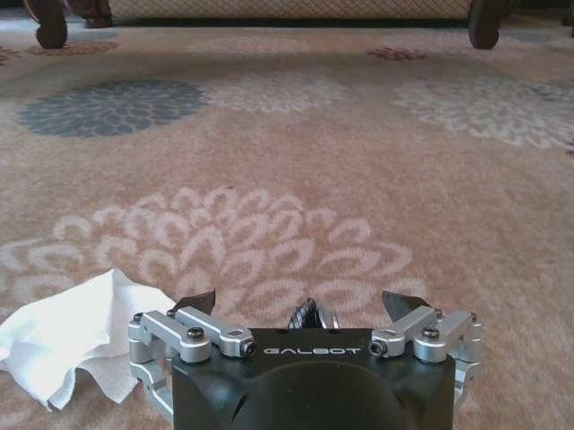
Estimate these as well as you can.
1 metre — is point x=362, y=127 closer than that to the camera? Return a boolean. true
How far back from the lens is point x=92, y=362? Use meters. Number only. 0.227
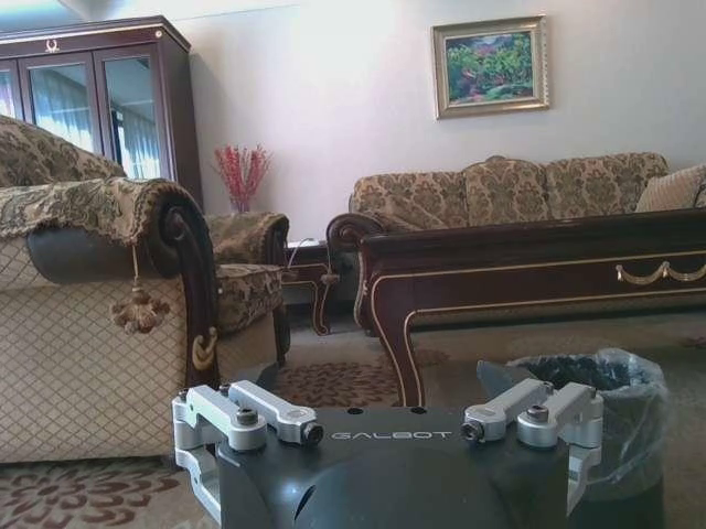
2.9 metres — is point x=359, y=335 closer than that to the camera? Return a boolean. true
How far back from the lens is point x=15, y=101? Use meters. Number only. 2.806
